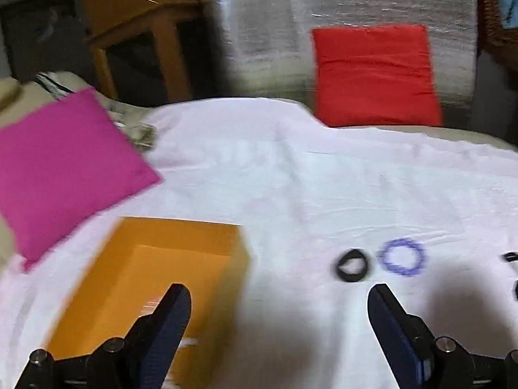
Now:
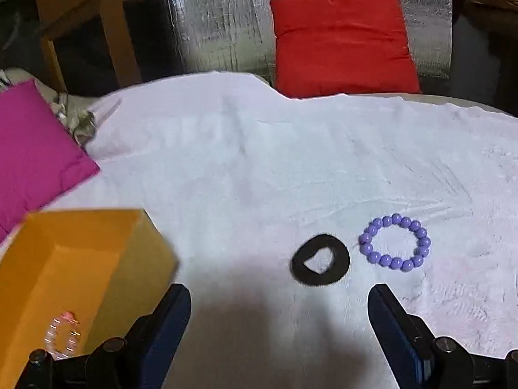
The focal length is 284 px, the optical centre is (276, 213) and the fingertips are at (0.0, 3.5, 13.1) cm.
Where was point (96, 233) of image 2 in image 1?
[189, 239]
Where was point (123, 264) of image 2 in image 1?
[227, 268]
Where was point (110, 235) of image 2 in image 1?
[202, 242]
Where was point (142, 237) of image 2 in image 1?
[239, 247]
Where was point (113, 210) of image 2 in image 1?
[206, 223]
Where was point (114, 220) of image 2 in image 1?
[208, 231]
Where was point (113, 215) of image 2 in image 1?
[206, 227]
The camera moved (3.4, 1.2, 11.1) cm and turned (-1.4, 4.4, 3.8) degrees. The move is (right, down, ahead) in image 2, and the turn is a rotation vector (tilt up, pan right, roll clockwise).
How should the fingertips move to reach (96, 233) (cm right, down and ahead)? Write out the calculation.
In image 1: (189, 239)
Lens distortion: too large to triangulate
Estimated depth: about 23.1 cm
Right of the camera: about -17.3 cm
Down from the camera: about 1.9 cm
From the fingertips = (right, down, depth) - fingertips = (-17.3, 1.9, 23.1) - (0.0, 3.5, 13.1) = (-17.3, -1.6, 10.0) cm
Between the fingers? no
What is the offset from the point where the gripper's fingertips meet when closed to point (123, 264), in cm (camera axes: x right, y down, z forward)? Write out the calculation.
In image 1: (227, 268)
Lens distortion: too large to triangulate
Estimated depth: about 16.5 cm
Right of the camera: about -10.1 cm
Down from the camera: about 3.3 cm
From the fingertips = (right, down, depth) - fingertips = (-10.1, 3.3, 16.5) - (0.0, 3.5, 13.1) = (-10.1, -0.2, 3.4) cm
Between the fingers? no
